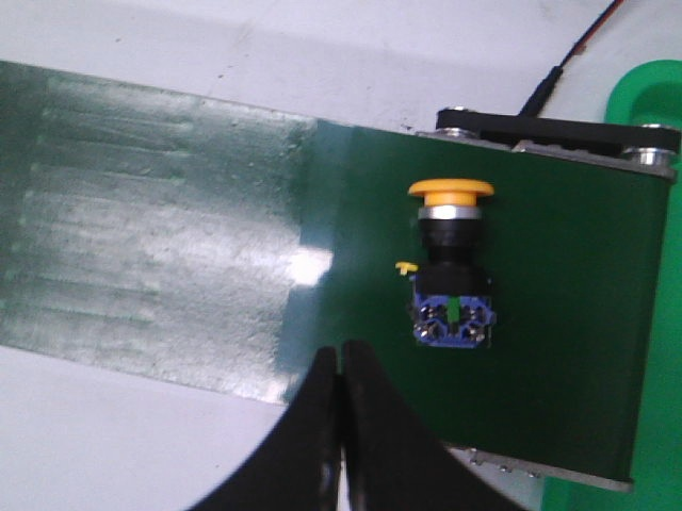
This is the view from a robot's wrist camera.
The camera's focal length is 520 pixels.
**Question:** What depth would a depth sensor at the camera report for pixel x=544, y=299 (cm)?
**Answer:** 24.5

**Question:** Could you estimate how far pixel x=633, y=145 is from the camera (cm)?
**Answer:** 25.1

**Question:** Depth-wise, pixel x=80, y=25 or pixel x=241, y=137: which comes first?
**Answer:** pixel x=241, y=137

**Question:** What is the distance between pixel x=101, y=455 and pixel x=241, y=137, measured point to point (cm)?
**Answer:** 20.2

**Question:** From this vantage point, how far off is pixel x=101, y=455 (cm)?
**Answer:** 30.4

